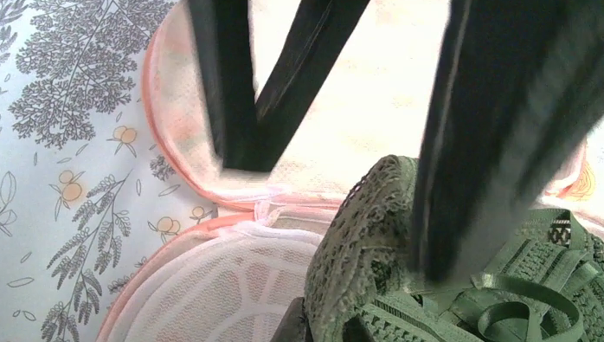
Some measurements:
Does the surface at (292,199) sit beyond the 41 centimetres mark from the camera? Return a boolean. false
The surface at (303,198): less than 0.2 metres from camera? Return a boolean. false
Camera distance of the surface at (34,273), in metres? Depth: 0.209 metres.
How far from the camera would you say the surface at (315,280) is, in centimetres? Maybe 8.6 centimetres.
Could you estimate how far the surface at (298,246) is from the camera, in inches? The camera is 8.2 inches from the surface at (298,246).
